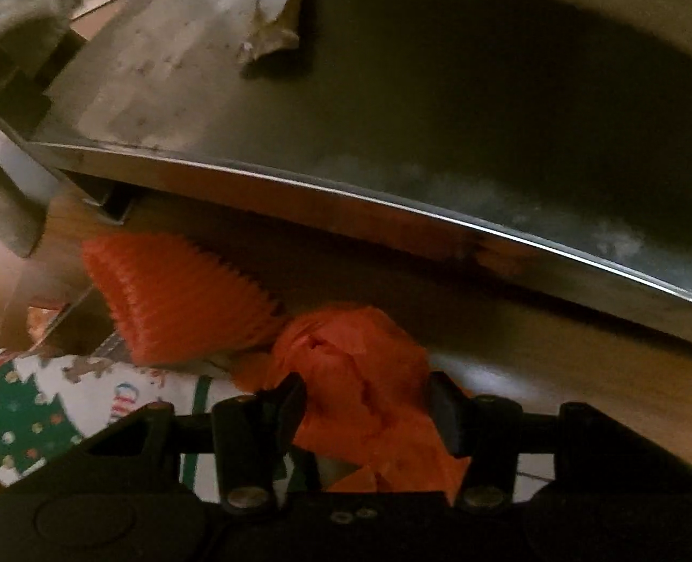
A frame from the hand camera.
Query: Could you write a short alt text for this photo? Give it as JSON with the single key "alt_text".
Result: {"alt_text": "A black gripper in front of crumpled orange material, an orange ribbed sleeve and a festive printed item, beside a dark smudged surface"}
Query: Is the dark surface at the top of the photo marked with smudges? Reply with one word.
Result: Yes
Query: What's the depth of the print bag at column 38, row 406 in this frame?
Result: around 14.9 cm
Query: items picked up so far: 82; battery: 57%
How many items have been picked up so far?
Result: 82 items
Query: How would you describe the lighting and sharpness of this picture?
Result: The lighting is dim and the picture looks soft and a bit grainy.
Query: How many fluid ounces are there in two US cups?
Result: 16 fluid ounces
Query: Depth estimate for the bunched orange plastic bag at column 355, row 353, please.
Result: around 14.2 cm
